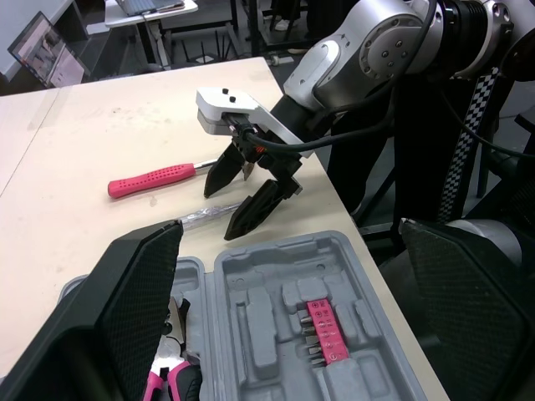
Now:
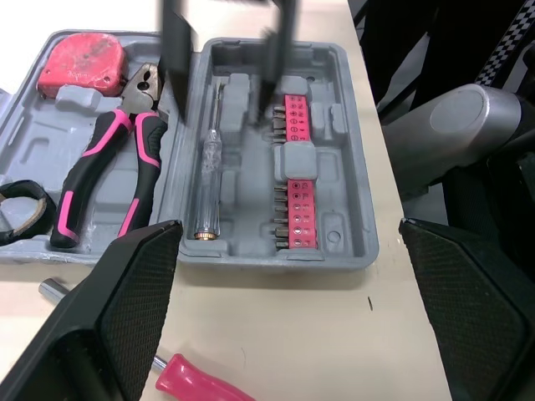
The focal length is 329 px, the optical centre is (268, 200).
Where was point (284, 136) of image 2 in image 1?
[321, 354]
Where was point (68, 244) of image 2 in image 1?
out of view
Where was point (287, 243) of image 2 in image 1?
out of view
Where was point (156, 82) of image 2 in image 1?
[178, 320]
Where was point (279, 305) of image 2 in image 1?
out of view
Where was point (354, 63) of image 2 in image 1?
[354, 240]
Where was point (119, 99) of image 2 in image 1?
hidden
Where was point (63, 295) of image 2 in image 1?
out of view
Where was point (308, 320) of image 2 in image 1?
out of view
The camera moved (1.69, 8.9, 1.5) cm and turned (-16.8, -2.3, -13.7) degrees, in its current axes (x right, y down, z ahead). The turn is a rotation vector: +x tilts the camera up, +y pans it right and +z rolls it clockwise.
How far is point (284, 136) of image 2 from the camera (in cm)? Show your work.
Match in image 1: (321, 354)
Lens distortion: small
With the camera's turn undone = (321, 354) rotated by (16.8, 2.3, 13.7) degrees = (305, 258)
Shift in y = 258 − 136 = 122 px
Pixels from centre = 258 − 200 = 58 px
Depth = (focal length × move down − pixels from centre × move ahead) ÷ shift = (329 × 8.9 − 58 × 1.5) ÷ 122 = (2928.1 − 87) ÷ 122 = 2841.1 ÷ 122 = 23.3 cm
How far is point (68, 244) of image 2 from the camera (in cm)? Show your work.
Match in image 1: out of view, so can't triangulate
Estimated depth ≈ 18.2 cm
